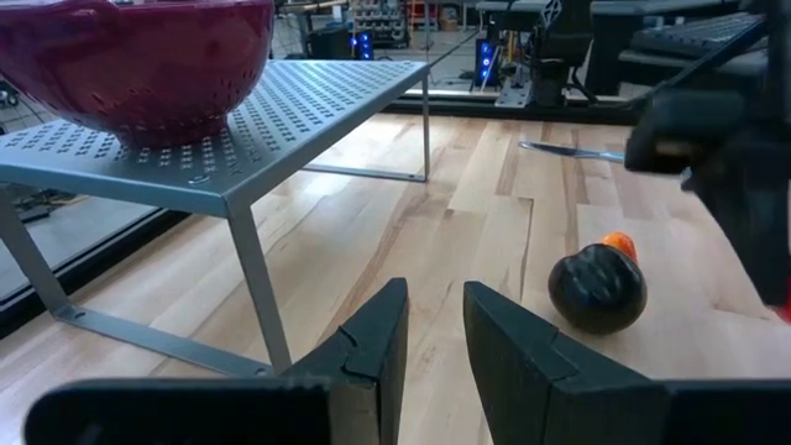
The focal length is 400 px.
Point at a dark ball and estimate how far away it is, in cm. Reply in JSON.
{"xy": [597, 282], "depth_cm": 24.6}
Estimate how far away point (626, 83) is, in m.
0.84
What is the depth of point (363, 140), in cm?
61.9
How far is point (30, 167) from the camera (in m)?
0.21
